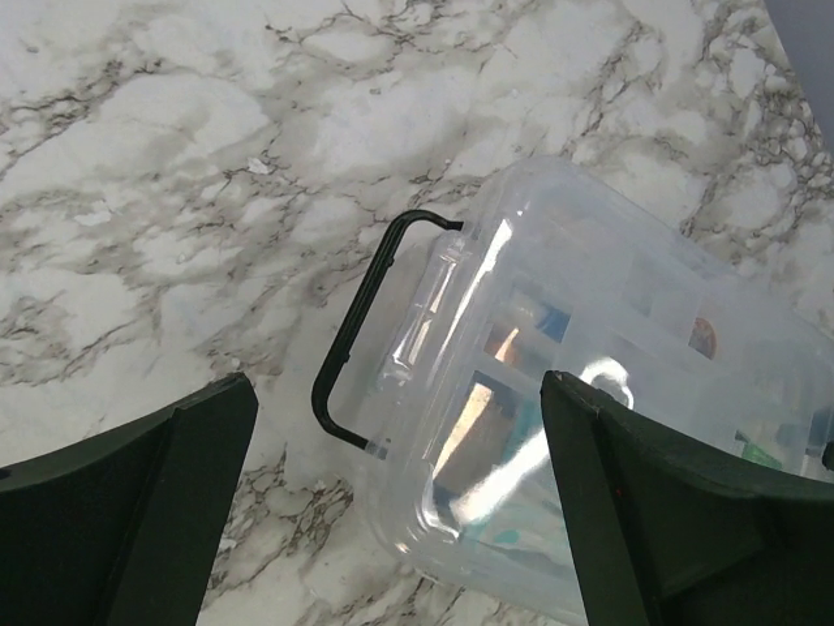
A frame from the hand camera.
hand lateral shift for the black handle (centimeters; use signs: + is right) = -2.8
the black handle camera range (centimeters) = 21.5
